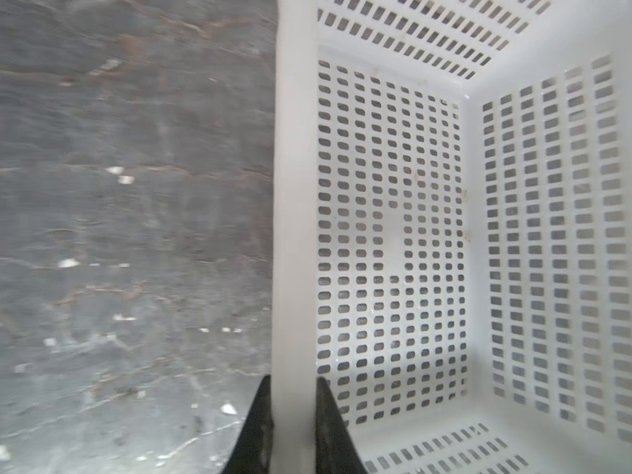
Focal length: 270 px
[request] Give the range difference of the spot at pixel (438,389) relative to the spot at pixel (573,163). (Unit: centimetres)
[reply] 2.9 centimetres
[request] Between the spot at pixel (297,348) and the spot at pixel (211,140), what's the distance, in centimetres?
[reply] 14.3 centimetres
[request] What's the straight distance from the spot at pixel (573,163) over to the spot at pixel (380,165), in centimetres?
[reply] 12.2 centimetres
[request] Distance, the spot at pixel (33,437) to the spot at pixel (438,389), in centimetres?
[reply] 25.6 centimetres
[request] how far away is the spot at pixel (211,140) from the camera in this shot
(Unit: centimetres)
[reply] 16.7 centimetres
[request] By how much does the camera's distance to the spot at pixel (380,165) exceed its distance to the spot at pixel (297,348), in centimetres?
[reply] 14.2 centimetres
[request] So how far away from us is the spot at pixel (471,344) in this picture, in centimetres?
[reply] 22.6 centimetres
[request] How much distance separates the camera from the spot at pixel (33,437), in centimetres?
[reply] 12.1 centimetres
